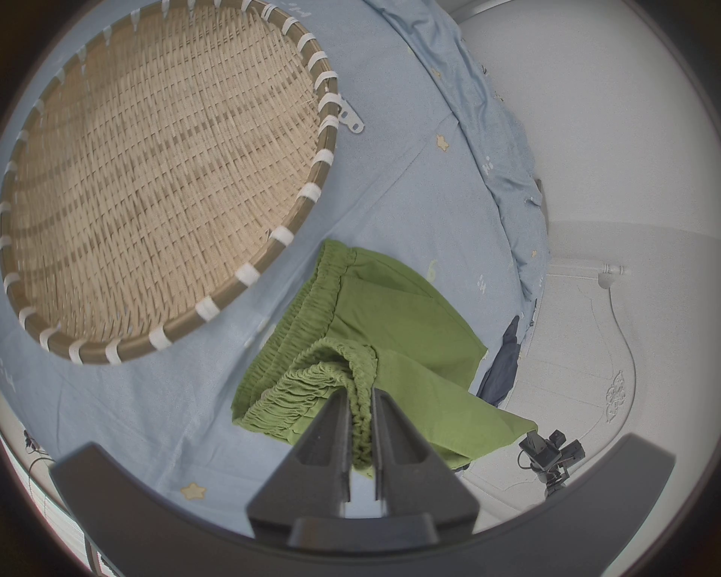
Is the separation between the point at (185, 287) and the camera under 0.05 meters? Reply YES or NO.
NO.

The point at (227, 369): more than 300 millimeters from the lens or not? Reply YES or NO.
NO.

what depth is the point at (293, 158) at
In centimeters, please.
It's 13.2 centimeters away.

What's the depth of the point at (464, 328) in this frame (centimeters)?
Approximately 35.2 centimeters.

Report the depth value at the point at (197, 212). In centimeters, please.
The point at (197, 212) sits about 11.5 centimeters away.

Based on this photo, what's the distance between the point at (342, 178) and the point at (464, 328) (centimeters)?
33.9 centimeters or so.

